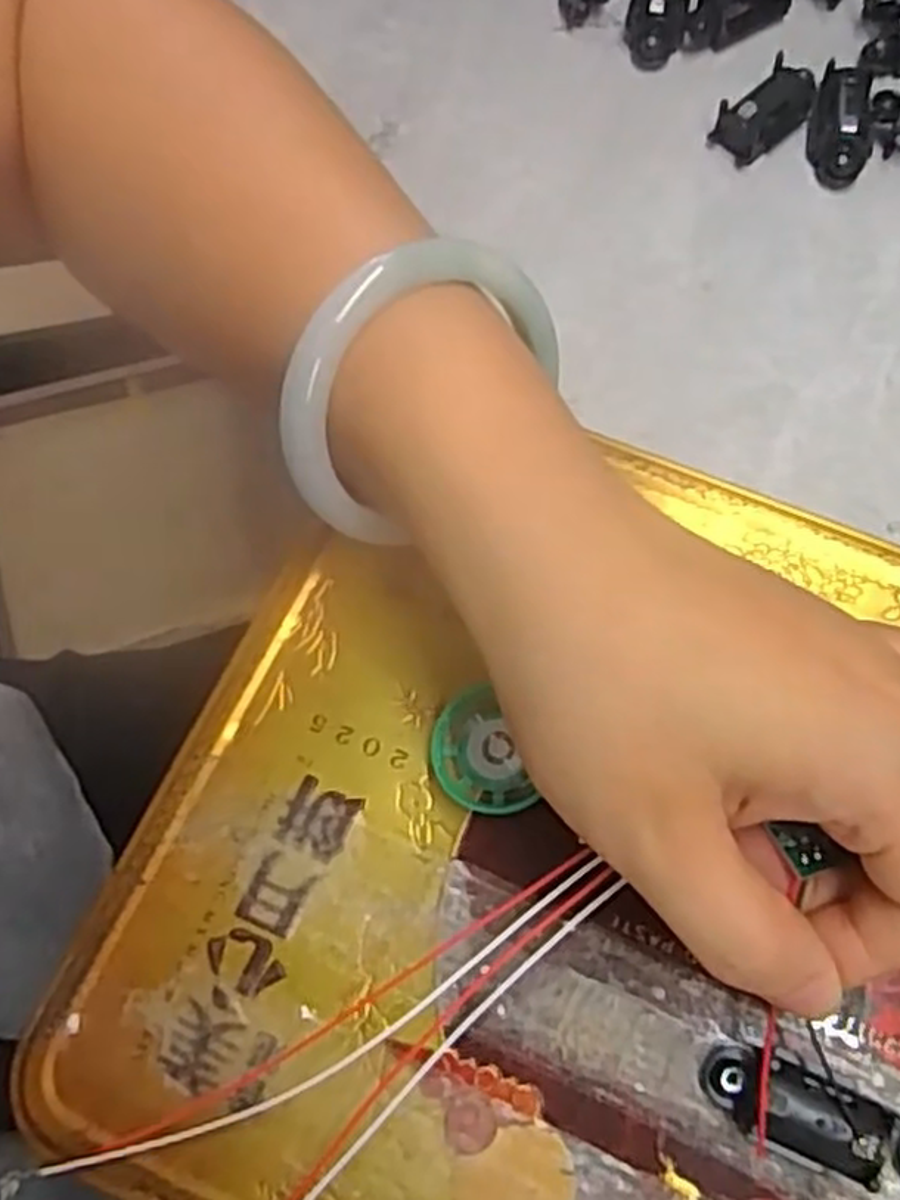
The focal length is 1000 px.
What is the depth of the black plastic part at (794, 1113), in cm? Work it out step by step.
Opposite edges: (699, 1066), (886, 1153)
Real size ≈ 4.0 cm
Apparent size = √((886 − 699)² + (1153 − 1066)²) = 206 px
Distance = focal length × real size / apparent size = 1000 × 4.0 / 206 = 19.4 cm
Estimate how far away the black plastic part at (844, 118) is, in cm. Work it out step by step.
Opposite edges: (854, 66), (829, 189)
Real size ≈ 3.7 cm
Apparent size = √((854 − 829)² + (189 − 66)²) = 126 px
Distance = focal length × real size / apparent size = 1000 × 3.7 / 126 = 29.4 cm
